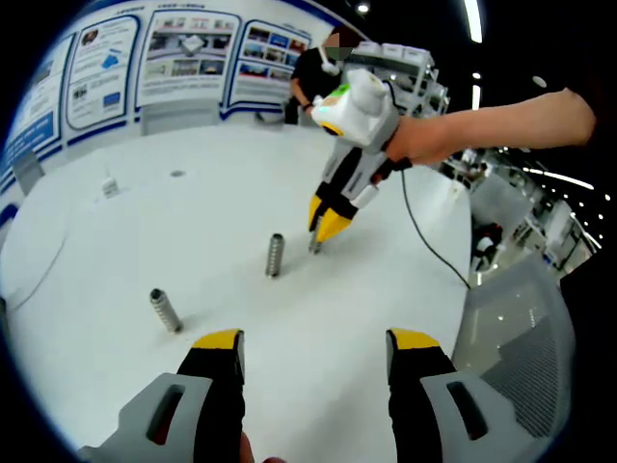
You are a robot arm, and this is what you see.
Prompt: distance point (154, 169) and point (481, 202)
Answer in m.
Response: 1.57 meters

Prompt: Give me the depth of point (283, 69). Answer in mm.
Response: 1842 millimeters

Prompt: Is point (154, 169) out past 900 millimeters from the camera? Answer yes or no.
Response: no

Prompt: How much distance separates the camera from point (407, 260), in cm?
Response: 32 centimeters

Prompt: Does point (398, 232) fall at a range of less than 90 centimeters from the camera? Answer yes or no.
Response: yes

